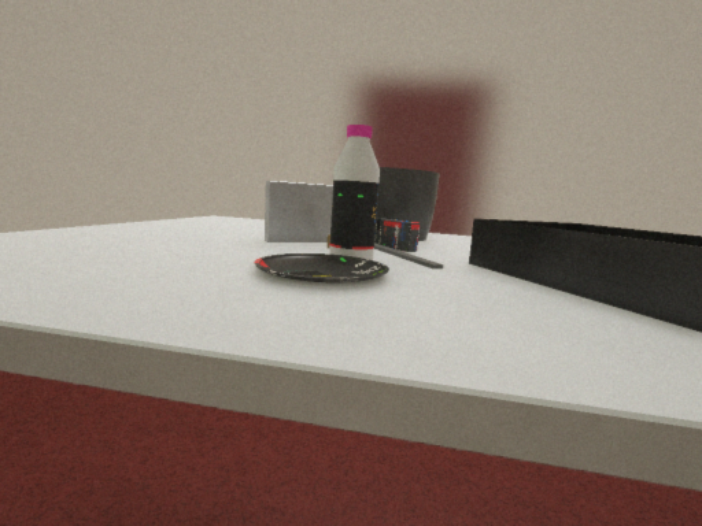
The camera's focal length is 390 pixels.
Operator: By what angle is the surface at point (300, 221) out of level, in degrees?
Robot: 90
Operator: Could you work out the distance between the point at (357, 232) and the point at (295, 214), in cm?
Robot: 17
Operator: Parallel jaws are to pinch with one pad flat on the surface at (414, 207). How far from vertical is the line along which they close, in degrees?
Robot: 85
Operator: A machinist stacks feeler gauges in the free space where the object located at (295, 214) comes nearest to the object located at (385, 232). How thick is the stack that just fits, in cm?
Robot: 4
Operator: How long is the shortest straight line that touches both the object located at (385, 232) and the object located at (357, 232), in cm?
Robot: 9
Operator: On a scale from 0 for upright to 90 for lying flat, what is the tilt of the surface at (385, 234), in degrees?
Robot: 0
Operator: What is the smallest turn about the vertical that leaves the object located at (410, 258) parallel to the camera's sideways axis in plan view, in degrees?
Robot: 67
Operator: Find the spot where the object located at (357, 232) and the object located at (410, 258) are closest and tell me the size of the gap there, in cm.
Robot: 4
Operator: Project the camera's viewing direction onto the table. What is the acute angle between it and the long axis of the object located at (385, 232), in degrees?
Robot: 40
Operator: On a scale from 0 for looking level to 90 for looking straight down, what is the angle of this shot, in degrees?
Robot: 10
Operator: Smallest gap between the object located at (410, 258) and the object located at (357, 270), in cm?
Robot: 7
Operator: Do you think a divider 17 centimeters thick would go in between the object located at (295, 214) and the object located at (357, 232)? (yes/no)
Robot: No
